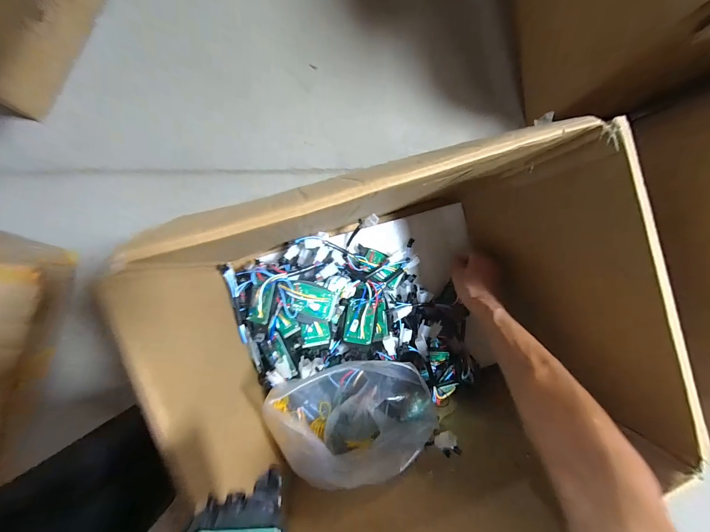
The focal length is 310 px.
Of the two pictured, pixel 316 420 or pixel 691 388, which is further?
pixel 316 420

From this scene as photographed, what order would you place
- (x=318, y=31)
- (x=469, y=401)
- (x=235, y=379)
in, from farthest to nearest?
(x=318, y=31)
(x=469, y=401)
(x=235, y=379)

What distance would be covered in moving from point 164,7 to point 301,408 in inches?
33.27

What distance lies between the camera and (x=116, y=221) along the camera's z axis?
754 mm

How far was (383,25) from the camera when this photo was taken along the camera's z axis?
71.9 cm

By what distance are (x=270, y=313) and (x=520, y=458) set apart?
425mm

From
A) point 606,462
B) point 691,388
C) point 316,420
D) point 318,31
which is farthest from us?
point 318,31

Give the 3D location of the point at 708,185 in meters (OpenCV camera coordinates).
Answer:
(0.535, -0.121, 0.465)

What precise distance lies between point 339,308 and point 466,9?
2.289 ft

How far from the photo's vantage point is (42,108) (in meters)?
0.56

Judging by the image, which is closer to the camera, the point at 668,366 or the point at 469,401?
the point at 668,366

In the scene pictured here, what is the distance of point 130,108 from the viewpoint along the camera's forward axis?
2.221ft

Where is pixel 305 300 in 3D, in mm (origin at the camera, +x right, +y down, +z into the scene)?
(-86, 60, 531)

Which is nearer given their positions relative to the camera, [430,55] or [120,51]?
[120,51]

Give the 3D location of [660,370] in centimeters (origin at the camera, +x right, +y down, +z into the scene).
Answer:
(34.5, 11.9, 34.5)

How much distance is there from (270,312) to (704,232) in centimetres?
69.6

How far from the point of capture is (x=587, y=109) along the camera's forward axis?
57.6 centimetres

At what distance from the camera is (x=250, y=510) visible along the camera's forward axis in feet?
0.57

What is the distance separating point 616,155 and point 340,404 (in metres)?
0.52

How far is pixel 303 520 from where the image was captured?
0.41m

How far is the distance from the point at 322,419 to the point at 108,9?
2.783 ft

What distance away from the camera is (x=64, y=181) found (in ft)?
2.20

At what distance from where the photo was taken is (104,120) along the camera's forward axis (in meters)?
0.65
